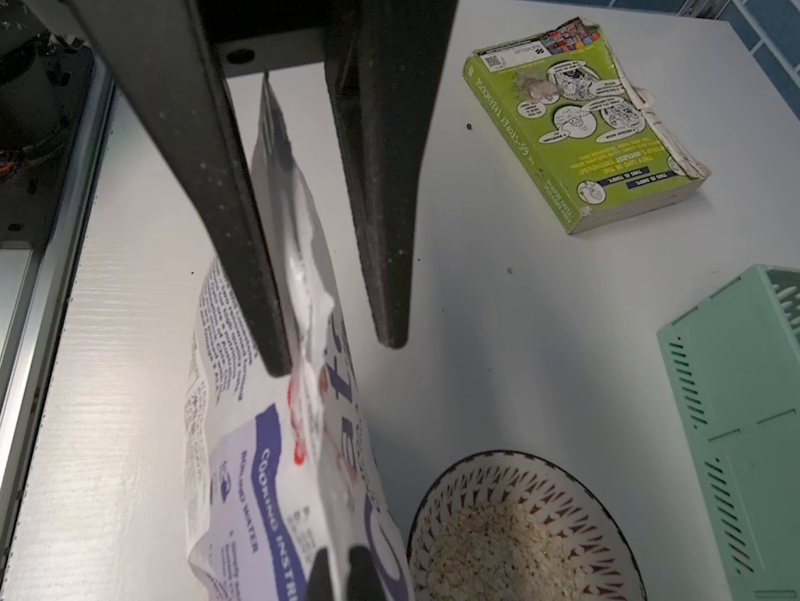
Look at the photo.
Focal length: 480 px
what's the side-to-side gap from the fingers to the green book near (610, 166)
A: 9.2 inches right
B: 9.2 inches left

A

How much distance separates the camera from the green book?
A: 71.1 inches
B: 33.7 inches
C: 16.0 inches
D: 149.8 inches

C

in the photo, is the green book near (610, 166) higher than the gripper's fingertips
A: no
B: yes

B

